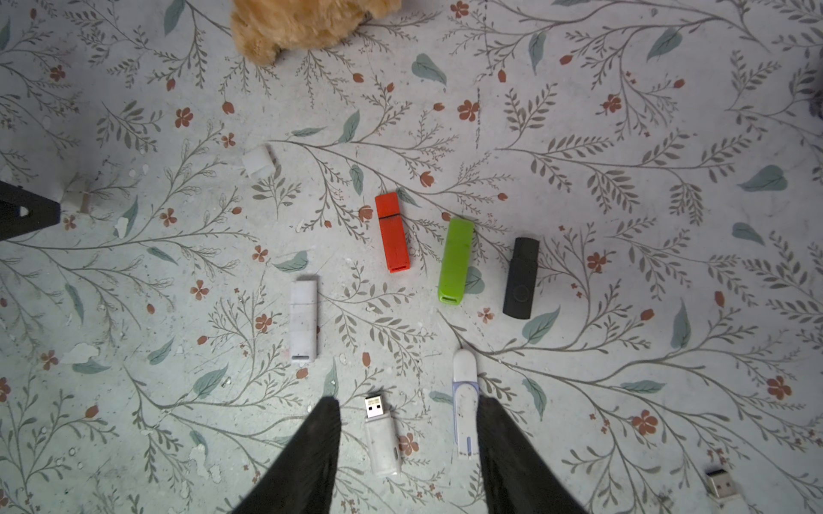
Depth to the plug near (375, 407), please. In meters, please. Digits only. 0.206
How far apart sideways are the gripper tips and the plug near (375, 407), and in what direction in meters? left by 0.024
